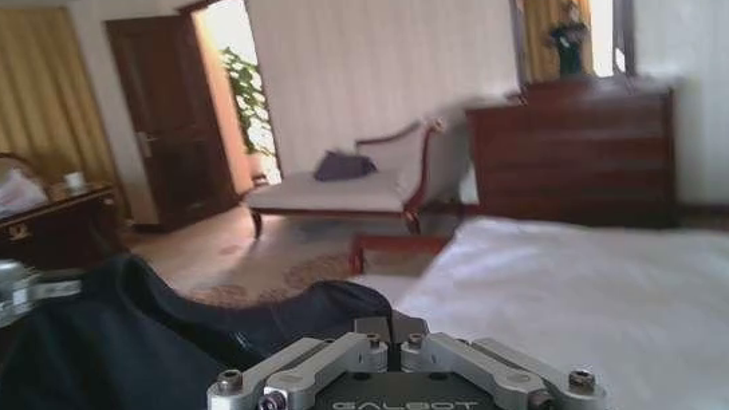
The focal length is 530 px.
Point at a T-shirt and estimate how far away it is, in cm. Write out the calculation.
Pixel: (568, 35)
Edge pixels: (567, 25), (574, 74)
Size in the image = sqrt((574 - 567)^2 + (74 - 25)^2) = 49 px
Physical size: about 30.0 cm
Depth = focal length * physical size / size in the image = 530 * 30.0 / 49 = 324.5 cm
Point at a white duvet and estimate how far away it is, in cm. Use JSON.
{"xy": [681, 316], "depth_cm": 112.6}
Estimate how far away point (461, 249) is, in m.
1.692
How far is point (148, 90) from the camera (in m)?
4.764
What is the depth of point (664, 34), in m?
2.964
